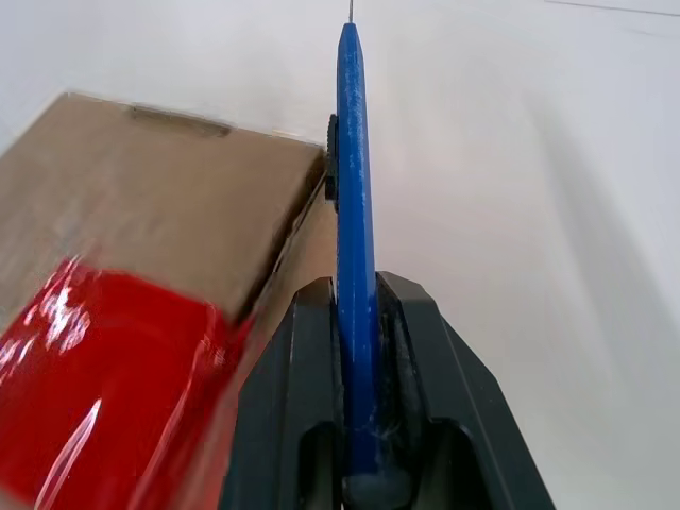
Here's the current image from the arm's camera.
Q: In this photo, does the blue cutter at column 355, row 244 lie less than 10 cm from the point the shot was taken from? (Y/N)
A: Y
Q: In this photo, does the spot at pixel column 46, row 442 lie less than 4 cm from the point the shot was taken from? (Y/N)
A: N
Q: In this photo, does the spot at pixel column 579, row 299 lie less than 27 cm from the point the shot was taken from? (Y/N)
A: Y
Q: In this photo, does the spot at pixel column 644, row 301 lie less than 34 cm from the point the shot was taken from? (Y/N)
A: Y
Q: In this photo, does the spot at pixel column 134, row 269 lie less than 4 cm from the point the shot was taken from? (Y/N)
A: N
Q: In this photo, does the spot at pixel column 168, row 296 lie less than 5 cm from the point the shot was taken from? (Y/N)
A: N
